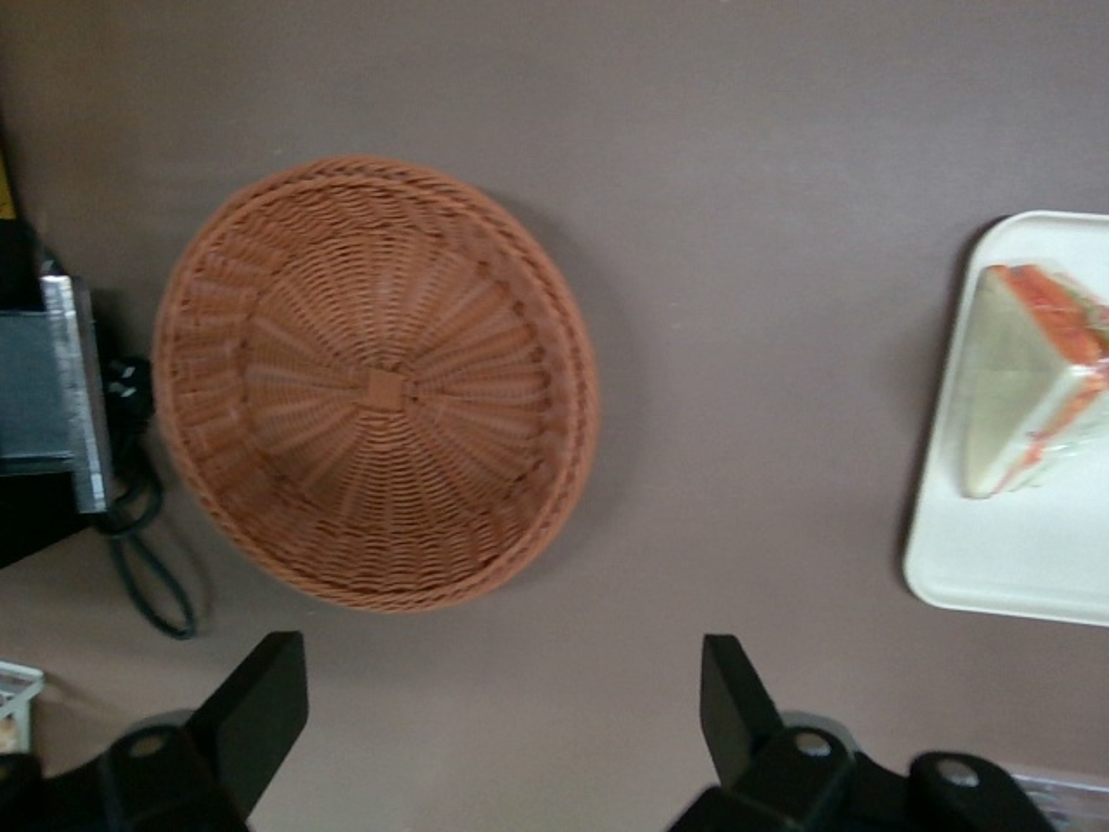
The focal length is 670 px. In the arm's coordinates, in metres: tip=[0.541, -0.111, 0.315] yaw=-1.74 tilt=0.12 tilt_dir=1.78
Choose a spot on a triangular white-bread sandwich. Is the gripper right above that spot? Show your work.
Triangular white-bread sandwich: at (1033, 385)
Where the gripper would land: (584, 422)
Offset right in the picture ≈ 0.247 m
Offset up in the picture ≈ 0.027 m
Picture right, in the arm's axes = (cos(yaw), sin(yaw)) = (cos(-1.74), sin(-1.74)) = (-0.168, -0.986)
Picture up, in the arm's axes = (-sin(yaw), cos(yaw)) = (0.986, -0.168)
Move = offset right · picture right + offset up · picture up = 0.247 · (-0.168, -0.986) + 0.027 · (0.986, -0.168) = (-0.015, -0.248) m
Target = tip + move = (0.541, -0.111) + (-0.015, -0.248) = (0.526, -0.359) m
Distance to move = √((-0.015)² + (-0.248)²) = 0.248 m
Lined up (within 0.02 m)? 0.248 ≥ 0.02, so no
